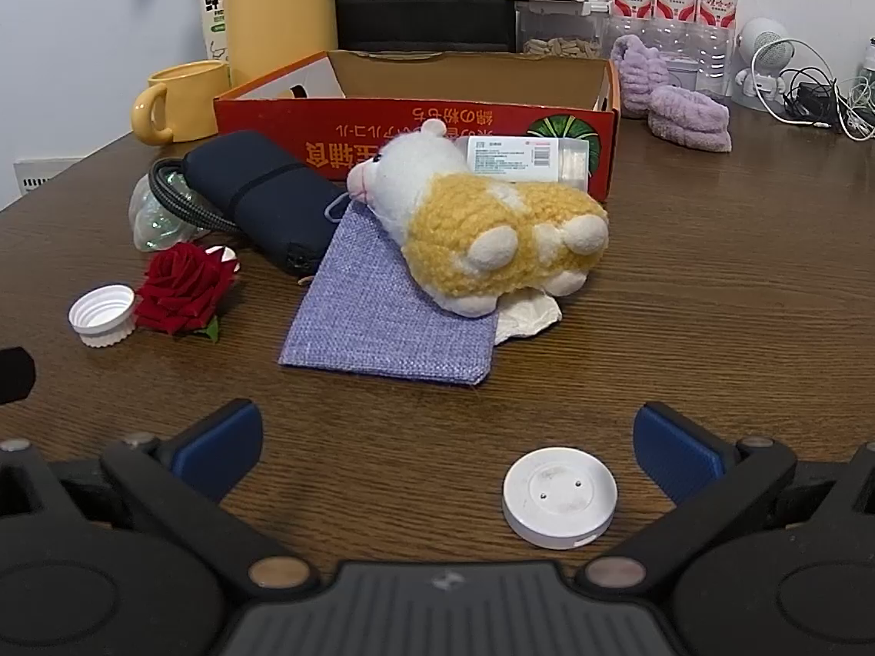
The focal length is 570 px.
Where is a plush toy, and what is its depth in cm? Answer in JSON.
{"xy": [477, 240], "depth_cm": 24.2}
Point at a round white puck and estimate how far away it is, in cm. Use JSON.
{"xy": [557, 490], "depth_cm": 18.5}
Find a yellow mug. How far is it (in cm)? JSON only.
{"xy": [173, 108], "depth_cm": 55.7}
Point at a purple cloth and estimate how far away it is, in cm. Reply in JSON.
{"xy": [361, 320], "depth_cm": 26.7}
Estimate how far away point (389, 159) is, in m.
0.292
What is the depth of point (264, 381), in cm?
24.8
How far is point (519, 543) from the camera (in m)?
0.176
